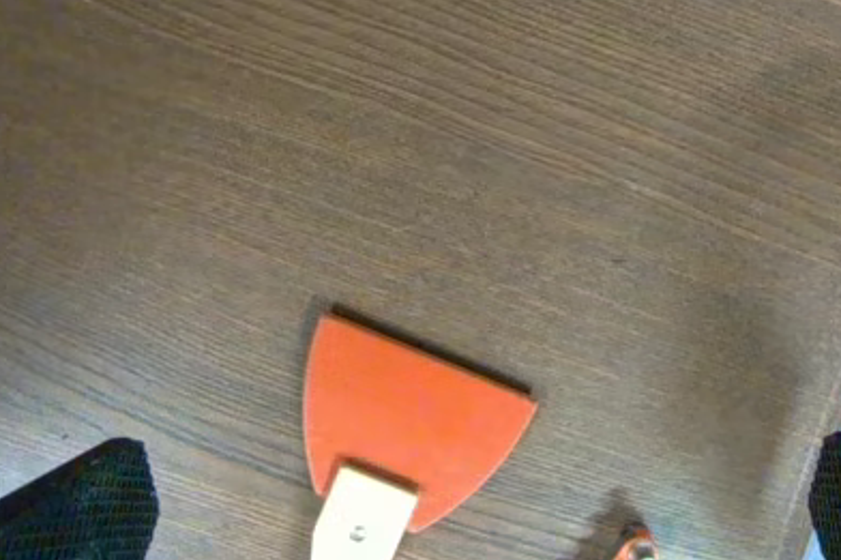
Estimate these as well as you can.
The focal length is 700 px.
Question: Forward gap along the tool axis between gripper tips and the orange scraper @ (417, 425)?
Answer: 15.5 cm

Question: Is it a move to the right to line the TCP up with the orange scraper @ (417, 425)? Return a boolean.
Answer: false

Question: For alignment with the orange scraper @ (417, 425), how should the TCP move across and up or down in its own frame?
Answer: 3.0 cm to the left / 13.1 cm down

